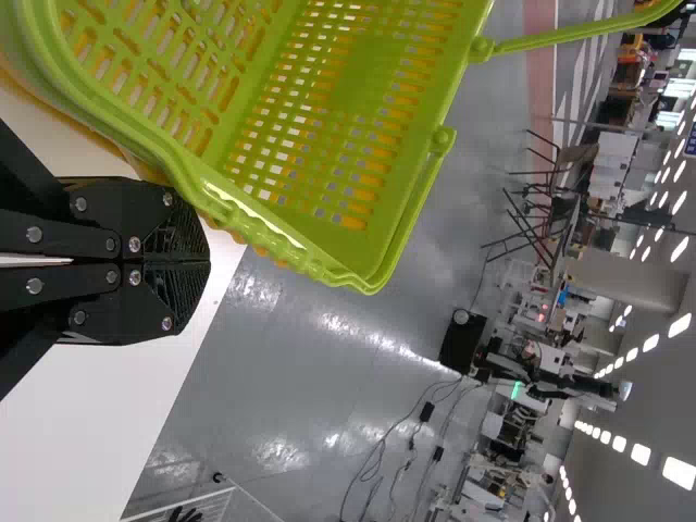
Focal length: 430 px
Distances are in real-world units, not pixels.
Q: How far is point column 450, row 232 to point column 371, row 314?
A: 1.20 meters
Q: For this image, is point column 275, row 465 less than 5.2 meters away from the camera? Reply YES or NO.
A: YES
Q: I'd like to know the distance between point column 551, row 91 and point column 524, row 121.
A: 1.11 meters
